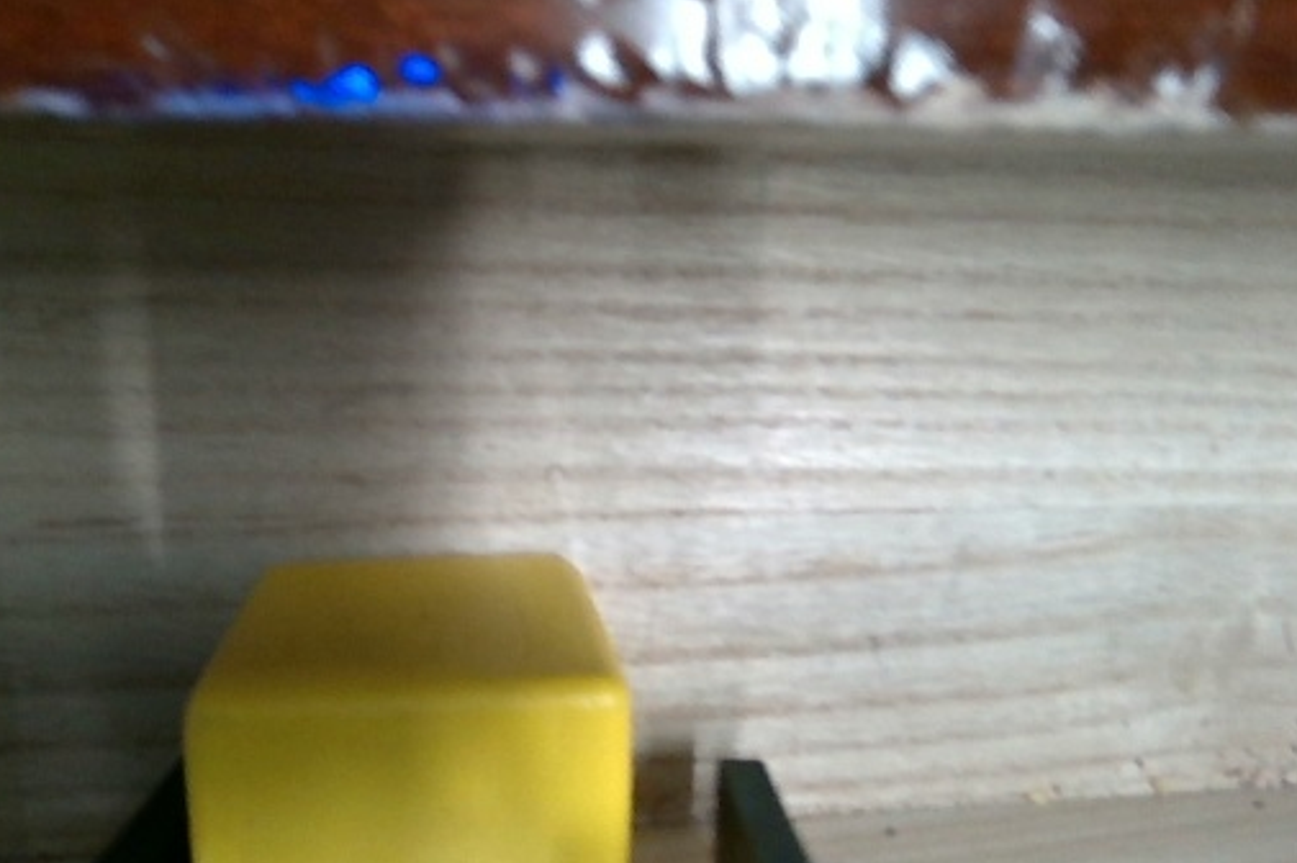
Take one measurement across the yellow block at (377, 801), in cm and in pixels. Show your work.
Physical span ≈ 4.9 cm
Edges: (191, 801), (630, 801)
Span in the image = 630 - 191 = 439 px
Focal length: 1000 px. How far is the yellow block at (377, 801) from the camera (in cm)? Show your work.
Distance = focal length * physical span / span in the image = 1000 * 4.9 / 439 = 11.2 cm
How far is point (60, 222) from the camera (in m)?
0.143
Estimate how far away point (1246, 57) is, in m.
0.067
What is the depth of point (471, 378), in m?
0.153
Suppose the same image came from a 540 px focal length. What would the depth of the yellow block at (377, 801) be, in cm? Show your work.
Distance = focal length * physical span / span in the image = 540 * 4.9 / 439 = 6.0 cm
